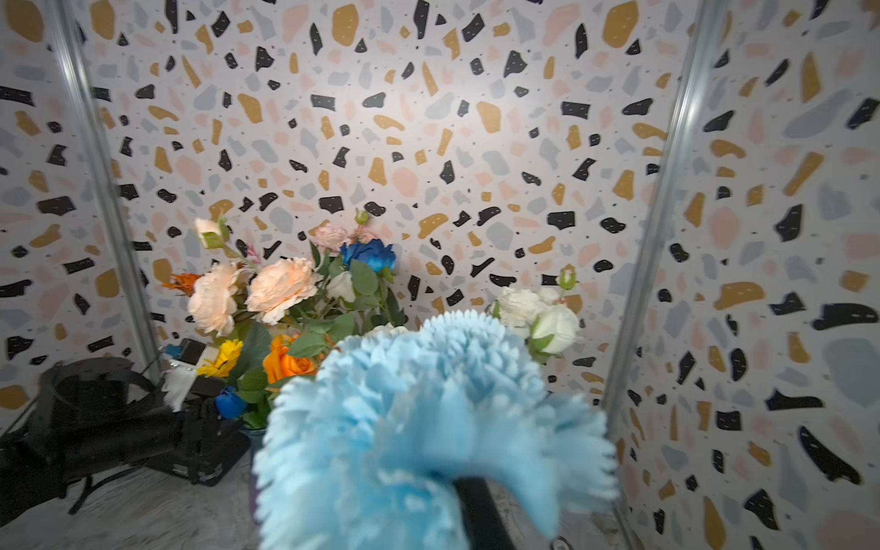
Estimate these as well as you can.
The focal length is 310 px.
Which way, left or right, should the robot turn its wrist to bring the cream rose at <282, 285> to the middle of the picture?
[A] right [B] left
-> B
Were the photo printed and hung upside down on a wall, which of the small deep-blue rose at <377, 255> or the orange bloom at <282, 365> would be seen nearer the floor?
[A] the small deep-blue rose [B] the orange bloom
-> A
Scanning upward from the bottom edge of the image, which of the orange bloom or the small deep-blue rose at <377, 255> do you hit last?
[A] the small deep-blue rose [B] the orange bloom
-> A
